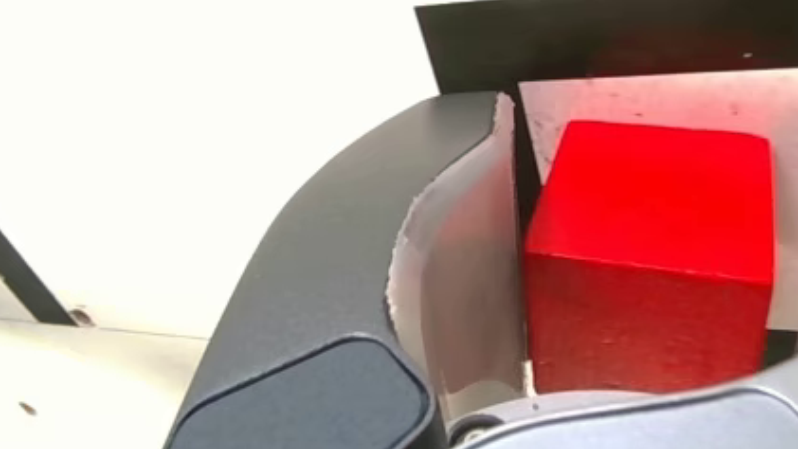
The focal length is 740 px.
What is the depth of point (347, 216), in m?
0.089
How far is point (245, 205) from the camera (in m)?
0.198
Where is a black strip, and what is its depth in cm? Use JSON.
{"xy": [14, 277], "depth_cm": 25.7}
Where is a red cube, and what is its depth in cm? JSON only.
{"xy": [651, 239], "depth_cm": 12.2}
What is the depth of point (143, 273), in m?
0.232
